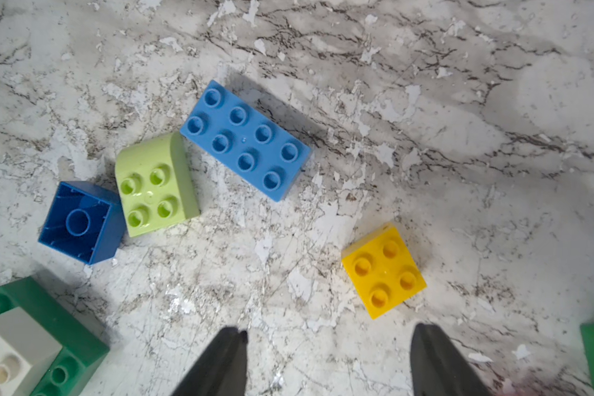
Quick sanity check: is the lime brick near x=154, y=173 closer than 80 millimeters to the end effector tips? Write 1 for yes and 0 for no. 0
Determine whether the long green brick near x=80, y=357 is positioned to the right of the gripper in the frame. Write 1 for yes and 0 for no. 0
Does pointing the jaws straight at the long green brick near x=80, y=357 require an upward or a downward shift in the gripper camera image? down
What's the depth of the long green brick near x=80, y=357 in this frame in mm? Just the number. 186
